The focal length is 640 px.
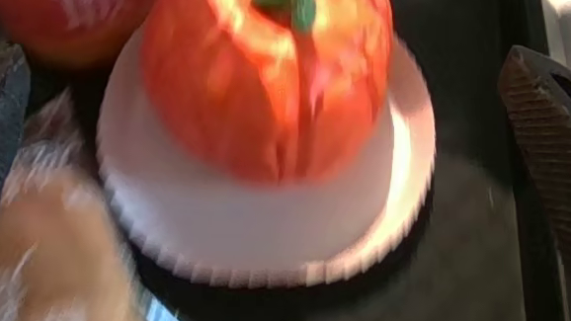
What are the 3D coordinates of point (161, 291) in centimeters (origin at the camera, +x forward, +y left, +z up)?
(19.0, 3.6, -3.7)

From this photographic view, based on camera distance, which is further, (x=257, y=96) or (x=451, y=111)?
(x=451, y=111)

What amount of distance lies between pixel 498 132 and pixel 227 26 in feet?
0.349

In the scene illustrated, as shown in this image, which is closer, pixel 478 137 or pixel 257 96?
pixel 257 96

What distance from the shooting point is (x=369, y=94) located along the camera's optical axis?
0.178 metres

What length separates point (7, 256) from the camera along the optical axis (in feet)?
0.535

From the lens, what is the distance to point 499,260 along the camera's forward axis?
0.209m

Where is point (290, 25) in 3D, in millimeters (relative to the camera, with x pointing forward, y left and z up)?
(166, -2, 36)

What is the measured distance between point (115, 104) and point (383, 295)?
10.1 centimetres

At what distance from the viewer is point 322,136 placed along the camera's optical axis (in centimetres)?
17.5

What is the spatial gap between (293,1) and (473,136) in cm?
8.8

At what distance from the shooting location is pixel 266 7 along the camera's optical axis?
0.545ft

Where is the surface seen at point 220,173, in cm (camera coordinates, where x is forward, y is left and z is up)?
(19.9, 2.0, -0.3)

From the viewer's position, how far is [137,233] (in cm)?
18.9

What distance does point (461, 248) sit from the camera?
0.684ft

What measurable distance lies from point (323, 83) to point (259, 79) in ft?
0.054

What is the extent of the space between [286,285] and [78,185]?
68 millimetres

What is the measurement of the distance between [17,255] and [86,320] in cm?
2.4

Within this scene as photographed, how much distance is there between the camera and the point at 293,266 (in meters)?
0.191

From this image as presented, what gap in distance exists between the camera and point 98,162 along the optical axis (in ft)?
0.653
